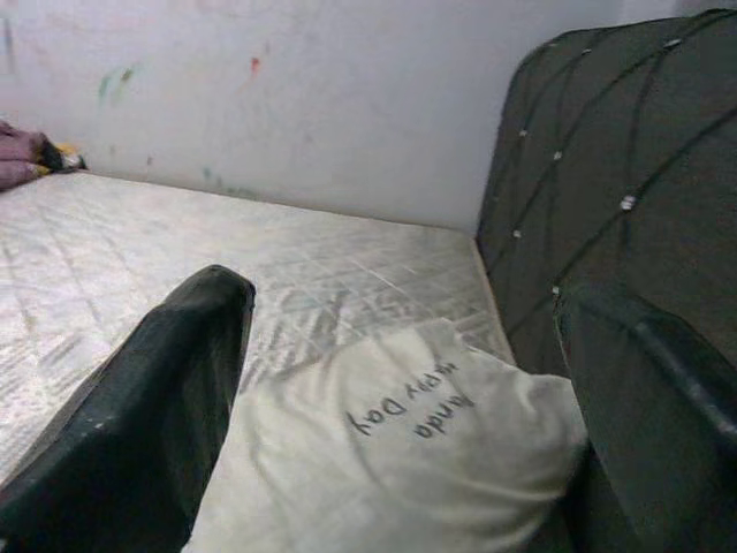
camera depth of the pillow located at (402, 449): 0.41 metres
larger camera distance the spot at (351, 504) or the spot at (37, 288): The spot at (37, 288)
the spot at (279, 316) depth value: 0.88 metres
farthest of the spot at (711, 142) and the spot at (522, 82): The spot at (522, 82)
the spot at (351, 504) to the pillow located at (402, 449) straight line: 0.07 metres
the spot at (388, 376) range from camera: 0.51 metres
